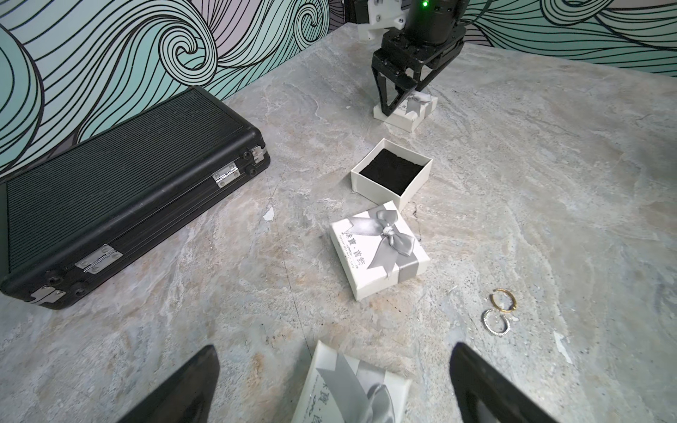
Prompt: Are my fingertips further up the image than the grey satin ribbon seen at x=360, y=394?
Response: Yes.

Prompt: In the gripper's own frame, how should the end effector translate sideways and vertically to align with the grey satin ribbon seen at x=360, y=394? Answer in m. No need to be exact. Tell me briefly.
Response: It's 0.02 m to the right and 0.09 m down.

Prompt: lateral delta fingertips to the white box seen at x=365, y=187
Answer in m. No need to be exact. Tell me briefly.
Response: From here, 0.04 m to the right.

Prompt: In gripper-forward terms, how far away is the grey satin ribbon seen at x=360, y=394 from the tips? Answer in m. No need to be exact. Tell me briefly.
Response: 0.03 m or so.

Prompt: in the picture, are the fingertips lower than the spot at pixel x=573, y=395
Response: No.

